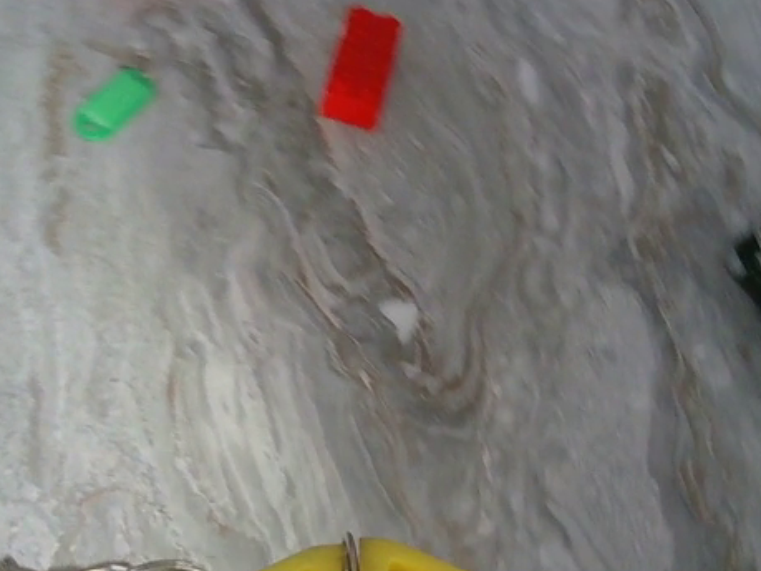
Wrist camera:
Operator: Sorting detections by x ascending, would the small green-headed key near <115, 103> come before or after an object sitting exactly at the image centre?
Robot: Before.
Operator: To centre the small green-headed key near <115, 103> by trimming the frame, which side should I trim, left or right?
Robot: Right.
